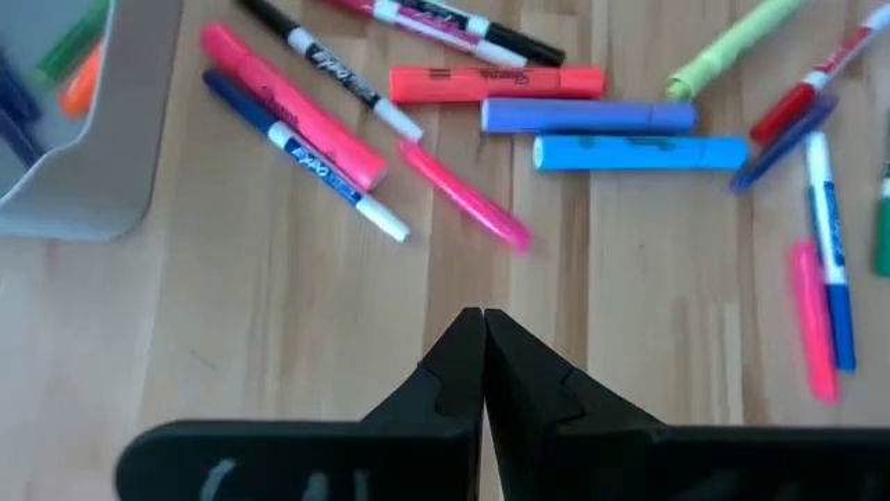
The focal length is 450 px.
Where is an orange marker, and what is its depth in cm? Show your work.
Position in the image: (576, 82)
Opposite edges: (390, 84), (604, 84)
Apparent span = 604 - 390 = 214 px
Actual span ~ 11.7 cm
Depth = focal length * actual span / apparent span = 450 * 11.7 / 214 = 24.6 cm
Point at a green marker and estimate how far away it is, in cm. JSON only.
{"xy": [761, 21], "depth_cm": 26.3}
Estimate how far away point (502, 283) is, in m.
0.240
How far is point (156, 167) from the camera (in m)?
0.232
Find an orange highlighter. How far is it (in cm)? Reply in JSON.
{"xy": [75, 96], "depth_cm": 22.4}
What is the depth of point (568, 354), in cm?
23.8
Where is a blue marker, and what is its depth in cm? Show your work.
Position in the image: (280, 132)
Opposite edges: (204, 73), (406, 235)
Apparent span = sqrt((406 - 204)**2 + (235 - 73)**2) = 259 px
Actual span ~ 13.6 cm
Depth = focal length * actual span / apparent span = 450 * 13.6 / 259 = 23.6 cm
